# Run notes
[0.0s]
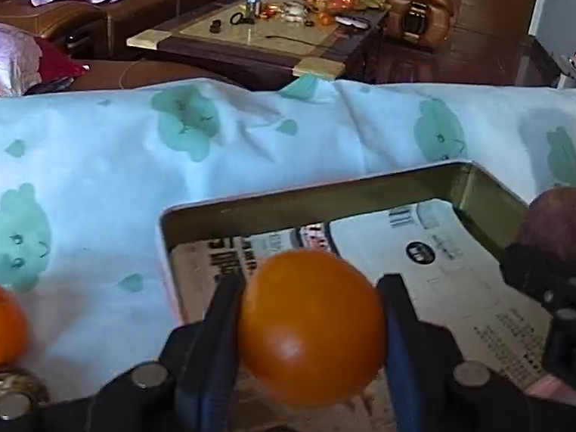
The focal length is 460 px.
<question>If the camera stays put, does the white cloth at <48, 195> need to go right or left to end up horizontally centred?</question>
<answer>right</answer>
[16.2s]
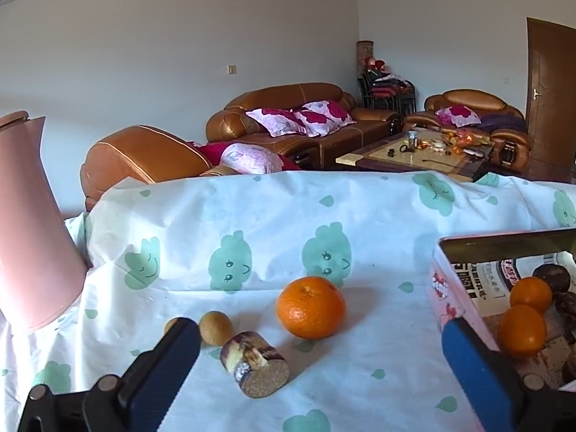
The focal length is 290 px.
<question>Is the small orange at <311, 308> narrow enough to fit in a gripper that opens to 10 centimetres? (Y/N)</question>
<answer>Y</answer>
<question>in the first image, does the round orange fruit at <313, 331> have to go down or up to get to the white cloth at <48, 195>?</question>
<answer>up</answer>
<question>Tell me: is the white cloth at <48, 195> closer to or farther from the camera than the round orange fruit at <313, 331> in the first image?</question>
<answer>farther</answer>
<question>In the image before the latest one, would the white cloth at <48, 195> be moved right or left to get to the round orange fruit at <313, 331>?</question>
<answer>right</answer>
